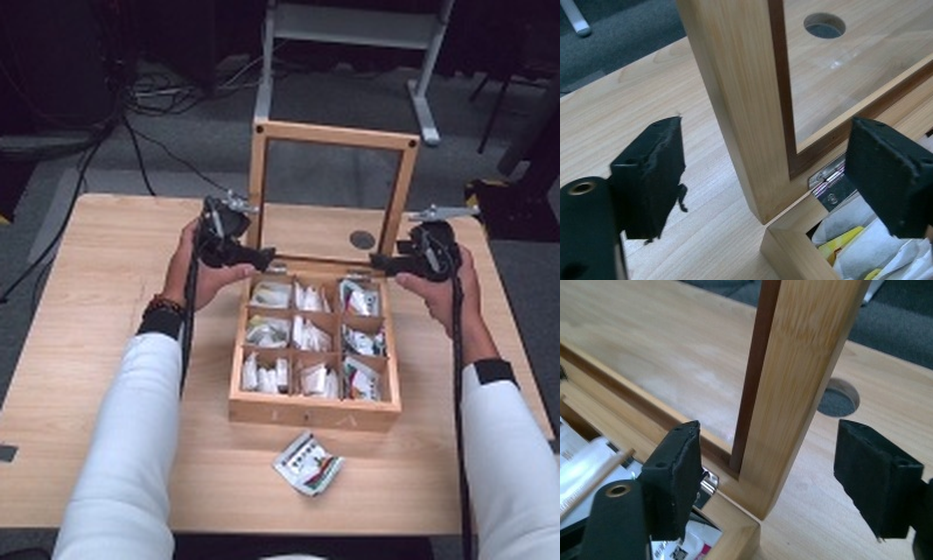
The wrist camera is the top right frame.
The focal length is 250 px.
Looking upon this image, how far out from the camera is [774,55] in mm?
73

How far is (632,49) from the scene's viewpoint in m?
1.25

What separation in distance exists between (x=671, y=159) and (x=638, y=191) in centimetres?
2.0

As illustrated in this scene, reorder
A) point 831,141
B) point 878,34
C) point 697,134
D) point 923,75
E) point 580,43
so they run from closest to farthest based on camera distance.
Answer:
point 831,141 → point 923,75 → point 697,134 → point 878,34 → point 580,43

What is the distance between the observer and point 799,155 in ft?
0.35

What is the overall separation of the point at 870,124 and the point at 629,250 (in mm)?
174

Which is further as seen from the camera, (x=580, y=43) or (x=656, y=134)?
(x=580, y=43)

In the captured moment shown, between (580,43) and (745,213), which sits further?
(580,43)

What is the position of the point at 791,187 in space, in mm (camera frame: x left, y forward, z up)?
(-20, 111, -21)

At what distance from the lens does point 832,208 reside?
0.392 ft

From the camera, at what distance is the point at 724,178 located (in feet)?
0.67

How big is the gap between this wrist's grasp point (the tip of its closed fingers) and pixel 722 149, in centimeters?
11.0

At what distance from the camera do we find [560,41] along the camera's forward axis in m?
1.28

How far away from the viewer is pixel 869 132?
3.41 inches

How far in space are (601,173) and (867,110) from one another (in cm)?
20.0

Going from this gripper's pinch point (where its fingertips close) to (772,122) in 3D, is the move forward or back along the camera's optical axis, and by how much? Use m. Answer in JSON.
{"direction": "back", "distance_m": 0.025}

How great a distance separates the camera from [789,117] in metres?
0.09

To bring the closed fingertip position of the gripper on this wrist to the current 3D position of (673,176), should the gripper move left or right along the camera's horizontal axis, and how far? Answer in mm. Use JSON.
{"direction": "left", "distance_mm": 36}

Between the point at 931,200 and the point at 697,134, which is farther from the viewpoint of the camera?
the point at 697,134

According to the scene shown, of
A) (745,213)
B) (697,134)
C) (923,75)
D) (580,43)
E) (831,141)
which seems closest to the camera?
(831,141)

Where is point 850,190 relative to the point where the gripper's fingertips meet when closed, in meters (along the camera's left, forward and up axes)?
(-0.041, 0.013, -0.023)

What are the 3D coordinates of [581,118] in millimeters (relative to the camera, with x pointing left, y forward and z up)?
(153, 234, 20)

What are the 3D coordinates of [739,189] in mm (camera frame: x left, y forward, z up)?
(6, 199, -39)

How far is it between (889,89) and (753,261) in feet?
0.45

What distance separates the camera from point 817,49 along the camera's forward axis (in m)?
0.28

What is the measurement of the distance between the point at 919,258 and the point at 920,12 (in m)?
0.32
